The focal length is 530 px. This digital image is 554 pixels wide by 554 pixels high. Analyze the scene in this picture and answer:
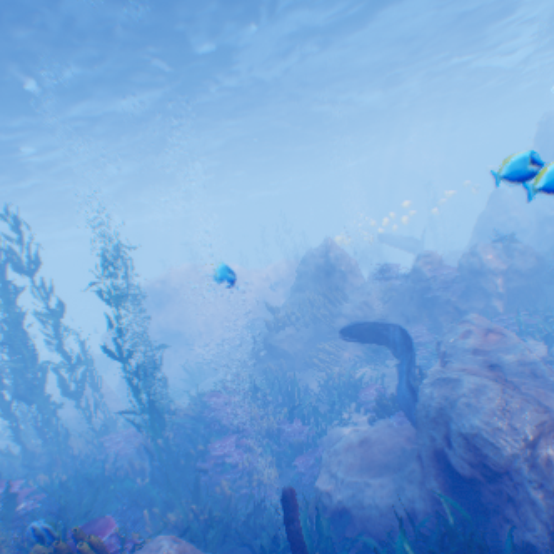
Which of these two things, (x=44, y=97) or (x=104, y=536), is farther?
(x=44, y=97)

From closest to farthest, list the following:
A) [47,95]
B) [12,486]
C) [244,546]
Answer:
1. [244,546]
2. [12,486]
3. [47,95]

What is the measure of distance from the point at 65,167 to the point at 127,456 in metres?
22.4

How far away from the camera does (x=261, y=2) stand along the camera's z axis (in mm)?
19344

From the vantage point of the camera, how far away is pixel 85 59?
20026 millimetres

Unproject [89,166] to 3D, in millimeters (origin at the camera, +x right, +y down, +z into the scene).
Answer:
(-11014, -6205, 33569)

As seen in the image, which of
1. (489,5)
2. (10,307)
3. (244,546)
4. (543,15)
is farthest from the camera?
(543,15)

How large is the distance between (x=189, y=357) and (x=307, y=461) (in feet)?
43.8

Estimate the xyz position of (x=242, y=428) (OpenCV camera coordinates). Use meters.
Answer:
(-0.87, 3.93, 13.28)

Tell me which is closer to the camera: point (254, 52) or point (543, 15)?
point (254, 52)

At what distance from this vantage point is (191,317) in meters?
26.3

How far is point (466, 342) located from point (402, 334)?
4.24 ft

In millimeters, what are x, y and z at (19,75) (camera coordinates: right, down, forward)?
(-8721, -6599, 19942)

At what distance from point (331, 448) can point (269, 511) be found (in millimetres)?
1708

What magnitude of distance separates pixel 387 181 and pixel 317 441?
52.1 metres

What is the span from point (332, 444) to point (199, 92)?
20306 millimetres

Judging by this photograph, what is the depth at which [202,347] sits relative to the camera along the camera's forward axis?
82.2 feet

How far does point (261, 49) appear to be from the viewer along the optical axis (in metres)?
23.2

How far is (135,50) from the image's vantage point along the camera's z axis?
803 inches

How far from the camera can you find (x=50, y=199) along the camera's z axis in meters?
39.5

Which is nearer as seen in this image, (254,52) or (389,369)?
(389,369)

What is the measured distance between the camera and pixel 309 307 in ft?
59.8

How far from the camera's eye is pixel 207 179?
47.7 meters
